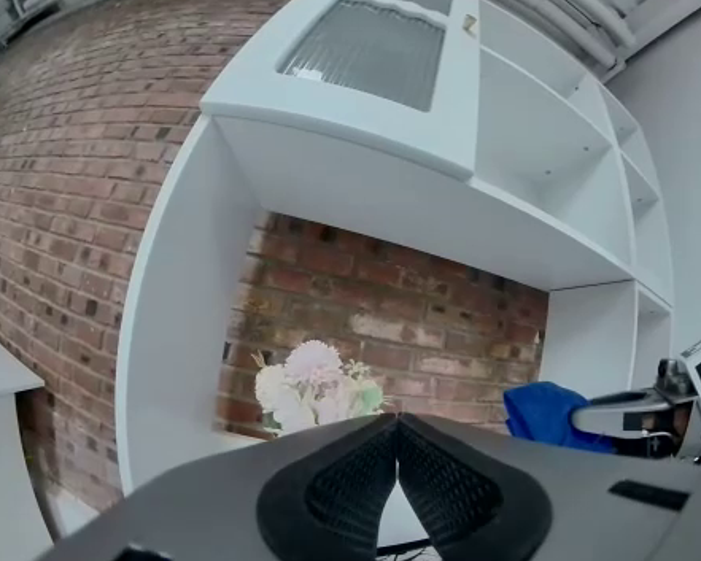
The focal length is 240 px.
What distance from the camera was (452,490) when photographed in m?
0.060

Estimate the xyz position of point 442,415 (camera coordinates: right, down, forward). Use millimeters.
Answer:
(213, 328, 500)

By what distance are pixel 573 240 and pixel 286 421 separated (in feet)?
1.375

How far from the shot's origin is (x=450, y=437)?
0.074m

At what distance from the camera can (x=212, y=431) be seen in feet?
1.235

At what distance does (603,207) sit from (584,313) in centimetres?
24.3

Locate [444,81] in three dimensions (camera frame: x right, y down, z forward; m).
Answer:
(0.106, -0.252, 0.240)

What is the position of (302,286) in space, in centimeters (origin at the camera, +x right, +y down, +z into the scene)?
(-10.1, 1.3, 51.2)

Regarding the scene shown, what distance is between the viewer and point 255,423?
46.1 centimetres

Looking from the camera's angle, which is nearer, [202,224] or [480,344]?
[202,224]

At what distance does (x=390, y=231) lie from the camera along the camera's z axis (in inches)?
16.77

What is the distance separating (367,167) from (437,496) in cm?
29.0

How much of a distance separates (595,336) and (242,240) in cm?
69.9

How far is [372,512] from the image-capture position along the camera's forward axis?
78mm

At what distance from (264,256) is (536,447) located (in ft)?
1.738

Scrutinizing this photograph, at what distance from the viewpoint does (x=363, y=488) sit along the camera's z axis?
75mm

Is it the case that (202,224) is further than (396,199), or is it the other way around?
(396,199)

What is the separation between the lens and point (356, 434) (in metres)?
0.085

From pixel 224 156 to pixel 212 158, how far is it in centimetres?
2.8

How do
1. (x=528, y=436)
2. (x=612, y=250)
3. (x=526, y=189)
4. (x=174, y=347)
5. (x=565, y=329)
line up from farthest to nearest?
(x=526, y=189)
(x=565, y=329)
(x=612, y=250)
(x=174, y=347)
(x=528, y=436)

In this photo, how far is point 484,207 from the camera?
0.267 metres

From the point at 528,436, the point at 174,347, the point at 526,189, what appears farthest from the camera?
the point at 526,189

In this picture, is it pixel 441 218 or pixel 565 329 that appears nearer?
pixel 441 218
